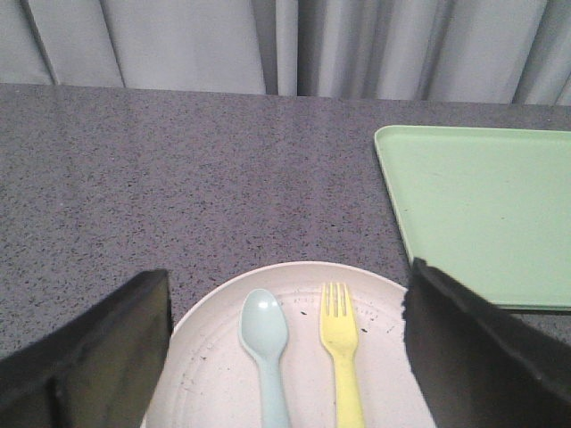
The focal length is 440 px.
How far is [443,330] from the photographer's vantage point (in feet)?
0.296

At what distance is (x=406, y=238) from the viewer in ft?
1.218

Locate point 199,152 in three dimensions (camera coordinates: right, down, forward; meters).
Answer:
(-0.097, -0.046, 0.488)

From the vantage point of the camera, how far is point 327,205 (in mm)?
424

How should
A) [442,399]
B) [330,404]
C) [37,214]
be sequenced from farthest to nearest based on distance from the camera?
[37,214] → [330,404] → [442,399]

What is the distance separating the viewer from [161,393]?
25.7cm

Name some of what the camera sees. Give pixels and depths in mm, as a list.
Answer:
- plate (214, 357): 291 mm
- pale blue spoon (266, 348): 295 mm
- yellow fork (343, 352): 291 mm

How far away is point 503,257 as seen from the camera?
37.3 cm

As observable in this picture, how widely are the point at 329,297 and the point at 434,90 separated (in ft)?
1.463

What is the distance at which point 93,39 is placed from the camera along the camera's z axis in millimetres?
564

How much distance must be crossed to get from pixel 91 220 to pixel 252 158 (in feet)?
0.580

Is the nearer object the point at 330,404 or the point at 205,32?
the point at 330,404

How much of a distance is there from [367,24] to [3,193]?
1.551ft

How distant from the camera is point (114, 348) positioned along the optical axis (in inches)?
3.12

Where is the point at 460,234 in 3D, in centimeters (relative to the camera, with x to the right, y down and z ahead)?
(15.7, 3.6, 39.5)

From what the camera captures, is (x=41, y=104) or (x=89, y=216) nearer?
(x=89, y=216)

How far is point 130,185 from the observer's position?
0.436 m

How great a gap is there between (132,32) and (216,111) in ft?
0.475
